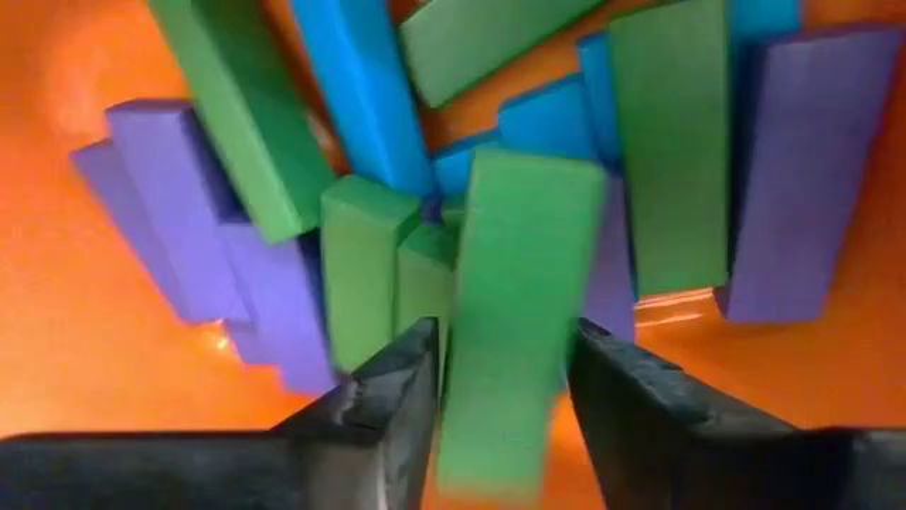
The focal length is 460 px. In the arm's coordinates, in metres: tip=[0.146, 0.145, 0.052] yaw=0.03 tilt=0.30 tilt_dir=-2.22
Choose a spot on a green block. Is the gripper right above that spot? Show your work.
Green block: at (517, 284)
Where the gripper would land: (505, 334)
Offset right in the picture ≈ 0.002 m
Offset up in the picture ≈ 0.019 m
Picture right, in the arm's axes = (cos(yaw), sin(yaw)) = (cos(0.03), sin(0.03)) = (1.000, 0.030)
Picture up, in the arm's axes = (-sin(yaw), cos(yaw)) = (-0.030, 1.000)
Move = offset right × picture right + offset up × picture up = 0.002 × (1.000, 0.030) + 0.019 × (-0.030, 1.000) = (0.001, 0.019) m
Target = tip + move = (0.146, 0.145) + (0.001, 0.019) = (0.147, 0.164) m
Length of the move = √(0.001² + 0.019²) = 0.019 m
Lined up (within 0.02 m)? 0.019 < 0.02, so yes
